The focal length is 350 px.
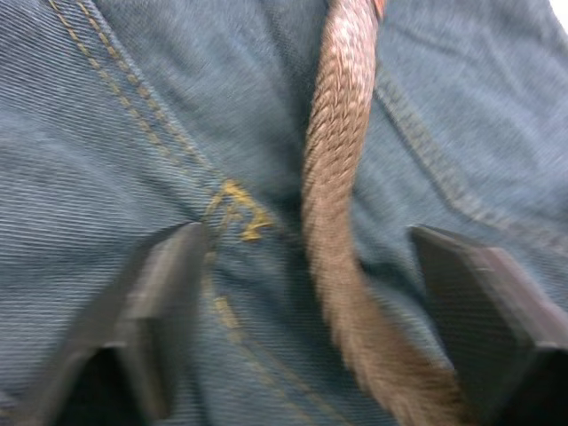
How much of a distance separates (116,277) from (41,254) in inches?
1.50

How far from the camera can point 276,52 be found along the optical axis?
0.473ft

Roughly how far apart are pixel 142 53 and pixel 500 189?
0.156 m

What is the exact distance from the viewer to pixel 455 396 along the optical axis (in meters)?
0.076

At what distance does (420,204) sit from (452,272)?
67 millimetres

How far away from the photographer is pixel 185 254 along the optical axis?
0.077 metres

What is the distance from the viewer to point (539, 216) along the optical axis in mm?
150

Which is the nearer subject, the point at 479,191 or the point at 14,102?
the point at 14,102

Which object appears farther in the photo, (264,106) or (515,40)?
(515,40)

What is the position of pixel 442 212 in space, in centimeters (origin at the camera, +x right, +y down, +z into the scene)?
(6.5, 0.0, 14.3)

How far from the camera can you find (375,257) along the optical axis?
0.372 ft

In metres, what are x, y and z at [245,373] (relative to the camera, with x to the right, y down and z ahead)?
(-0.011, 0.044, 0.096)

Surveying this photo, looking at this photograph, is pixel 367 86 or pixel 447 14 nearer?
pixel 367 86

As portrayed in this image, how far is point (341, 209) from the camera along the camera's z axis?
9.8 centimetres

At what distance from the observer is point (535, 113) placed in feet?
0.571

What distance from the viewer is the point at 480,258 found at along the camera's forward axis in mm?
72

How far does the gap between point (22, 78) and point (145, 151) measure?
0.140ft

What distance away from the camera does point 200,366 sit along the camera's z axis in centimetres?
9.4

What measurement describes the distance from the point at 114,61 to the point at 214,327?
9.4cm

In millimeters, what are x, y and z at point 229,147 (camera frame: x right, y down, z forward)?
(-19, -22, 122)

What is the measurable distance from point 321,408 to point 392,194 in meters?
0.079
